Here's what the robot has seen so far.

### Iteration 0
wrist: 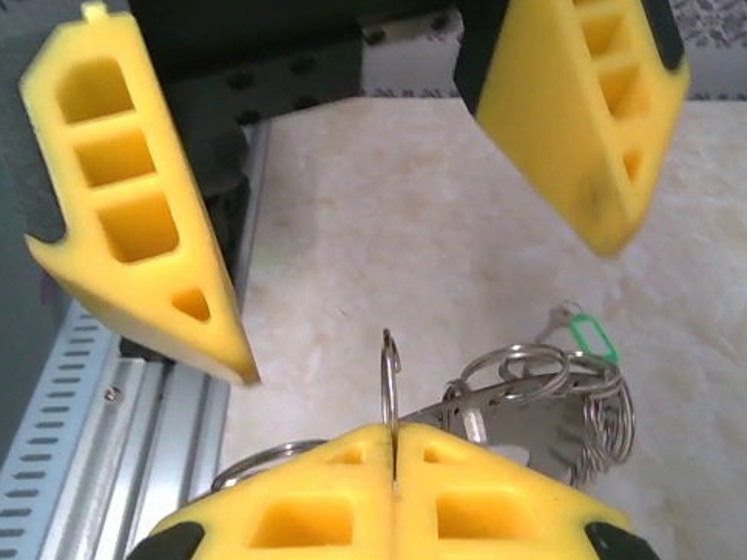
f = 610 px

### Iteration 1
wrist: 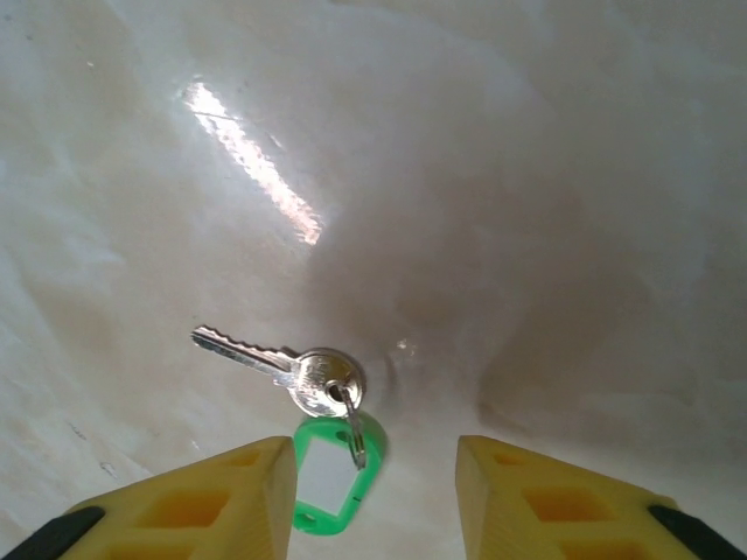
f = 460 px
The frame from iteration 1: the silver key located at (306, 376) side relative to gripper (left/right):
left
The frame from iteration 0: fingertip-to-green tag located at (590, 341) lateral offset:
right 147 millimetres
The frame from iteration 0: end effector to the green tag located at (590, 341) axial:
300 millimetres
